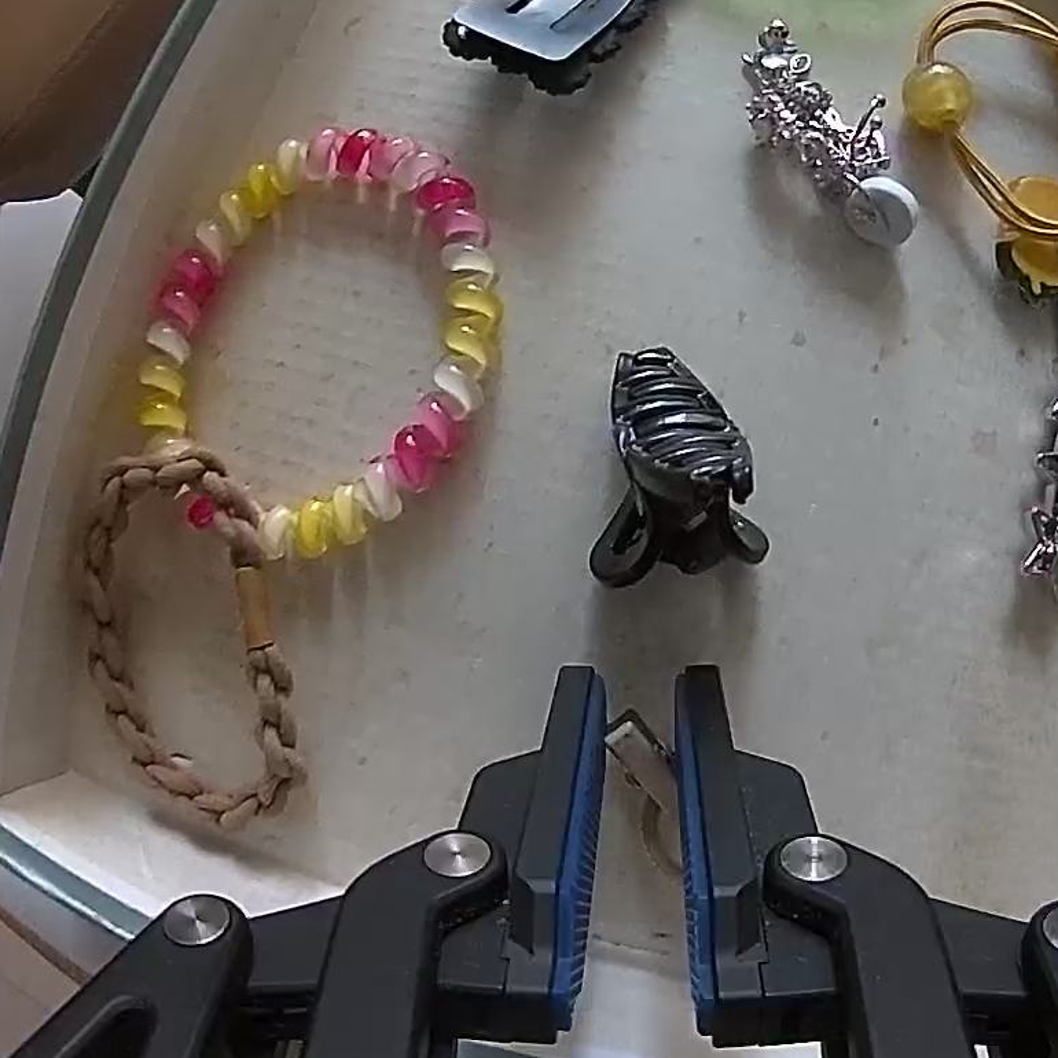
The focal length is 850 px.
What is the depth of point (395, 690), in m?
0.130
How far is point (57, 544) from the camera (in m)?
0.113
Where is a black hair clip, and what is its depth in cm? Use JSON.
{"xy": [686, 456], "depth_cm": 11.6}
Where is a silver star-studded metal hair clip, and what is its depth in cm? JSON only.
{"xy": [792, 116], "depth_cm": 14.0}
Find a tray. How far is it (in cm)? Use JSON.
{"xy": [1021, 748], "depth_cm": 13.8}
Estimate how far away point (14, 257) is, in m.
0.701
